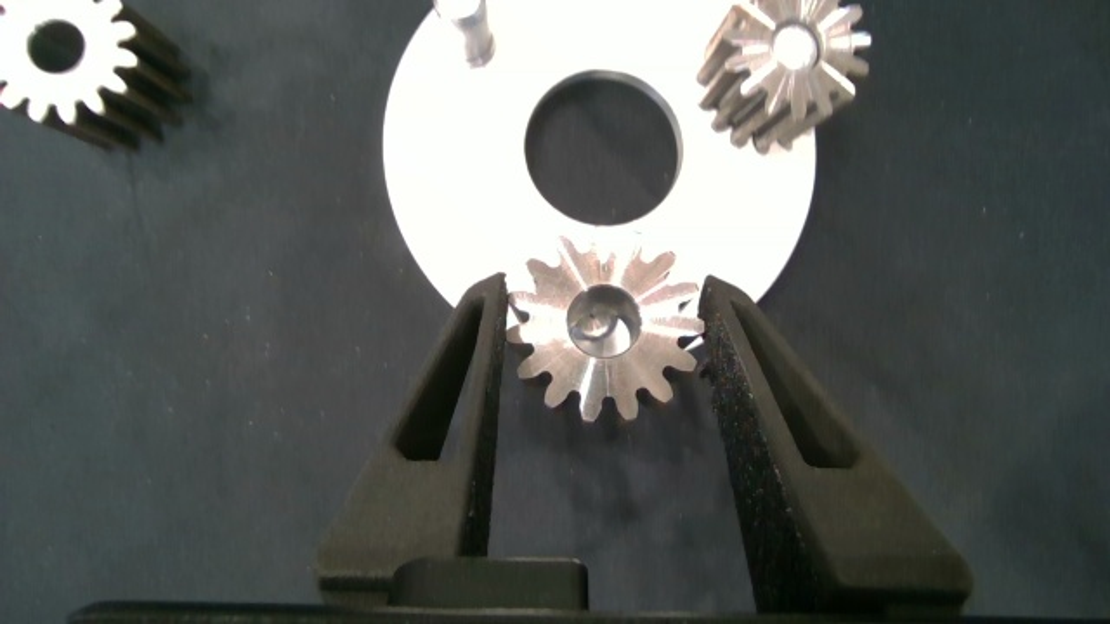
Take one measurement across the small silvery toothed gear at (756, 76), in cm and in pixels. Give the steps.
Physical span ≈ 4.1 cm
Edges: (698, 76), (847, 76)
Span in the image = 847 − 698 = 149 px
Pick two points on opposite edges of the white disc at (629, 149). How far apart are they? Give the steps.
Physical span ≈ 13.3 cm
Edges: (384, 154), (814, 146)
Span in the image = √((814 − 384)² + (154 − 146)²) = 430 px
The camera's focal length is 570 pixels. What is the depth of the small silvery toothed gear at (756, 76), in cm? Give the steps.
Depth = focal length × physical span / span in the image = 570 × 4.1 / 149 = 15.7 cm
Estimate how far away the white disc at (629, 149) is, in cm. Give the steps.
Depth = focal length × physical span / span in the image = 570 × 13.3 / 430 = 17.6 cm
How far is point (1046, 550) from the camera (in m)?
0.186
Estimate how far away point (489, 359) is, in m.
0.097
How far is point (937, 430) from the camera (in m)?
0.185
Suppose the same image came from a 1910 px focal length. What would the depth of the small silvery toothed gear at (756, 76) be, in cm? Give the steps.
Depth = focal length × physical span / span in the image = 1910 × 4.1 / 149 = 52.6 cm
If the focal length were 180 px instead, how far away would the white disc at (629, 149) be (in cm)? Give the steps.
Depth = focal length × physical span / span in the image = 180 × 13.3 / 430 = 5.6 cm
